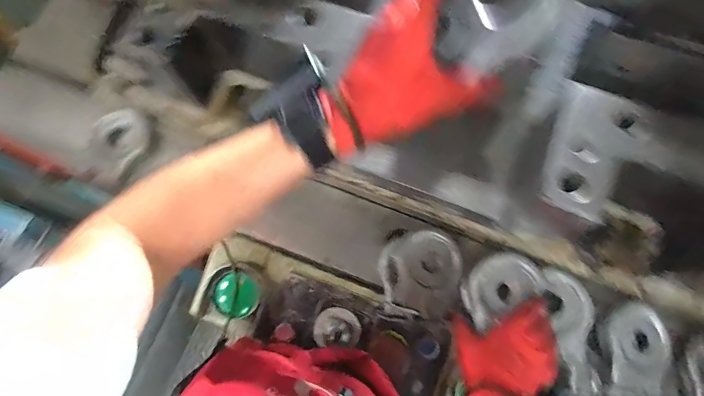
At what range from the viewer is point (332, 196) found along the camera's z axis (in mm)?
631

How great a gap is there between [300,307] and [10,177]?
892mm

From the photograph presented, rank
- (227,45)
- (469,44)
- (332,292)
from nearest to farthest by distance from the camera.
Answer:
(469,44) < (227,45) < (332,292)

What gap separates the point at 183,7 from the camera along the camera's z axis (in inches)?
16.24

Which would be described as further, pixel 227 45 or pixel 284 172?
pixel 227 45

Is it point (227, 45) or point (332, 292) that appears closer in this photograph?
point (227, 45)

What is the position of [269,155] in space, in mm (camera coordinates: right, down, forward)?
(-61, -31, 292)

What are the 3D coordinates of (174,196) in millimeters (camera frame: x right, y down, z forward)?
(-131, -1, 290)

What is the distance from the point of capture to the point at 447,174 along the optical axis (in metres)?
0.49

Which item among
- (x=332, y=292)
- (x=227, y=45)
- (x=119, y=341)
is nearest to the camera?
(x=119, y=341)

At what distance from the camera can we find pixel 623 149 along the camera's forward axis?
374 millimetres

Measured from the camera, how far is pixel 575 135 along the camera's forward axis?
38.0cm

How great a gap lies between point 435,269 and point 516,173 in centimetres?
16.2

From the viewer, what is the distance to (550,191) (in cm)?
36.4

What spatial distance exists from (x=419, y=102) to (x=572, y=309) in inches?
15.67

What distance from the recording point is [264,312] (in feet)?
1.88

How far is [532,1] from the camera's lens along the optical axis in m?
0.27

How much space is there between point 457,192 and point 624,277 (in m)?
0.26

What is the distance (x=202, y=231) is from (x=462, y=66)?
9.27 inches

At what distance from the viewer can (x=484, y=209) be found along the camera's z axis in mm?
477

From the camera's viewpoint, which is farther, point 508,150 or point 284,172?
point 508,150

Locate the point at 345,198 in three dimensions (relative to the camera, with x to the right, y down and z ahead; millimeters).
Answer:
(-10, 1, 633)

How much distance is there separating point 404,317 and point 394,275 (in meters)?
0.06
